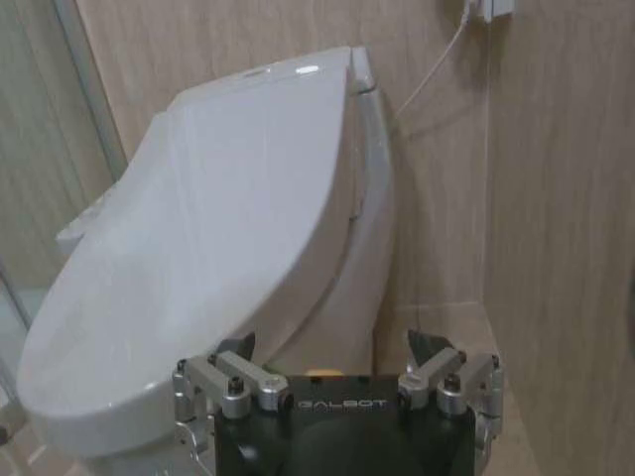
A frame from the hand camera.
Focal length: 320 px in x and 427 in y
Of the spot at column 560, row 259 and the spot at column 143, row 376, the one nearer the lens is the spot at column 143, row 376.
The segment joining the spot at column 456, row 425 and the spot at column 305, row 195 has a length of 0.274 m.
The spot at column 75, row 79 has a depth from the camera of 0.939 m.
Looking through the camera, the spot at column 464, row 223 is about 0.883 m away.
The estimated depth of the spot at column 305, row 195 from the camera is 0.374 m.
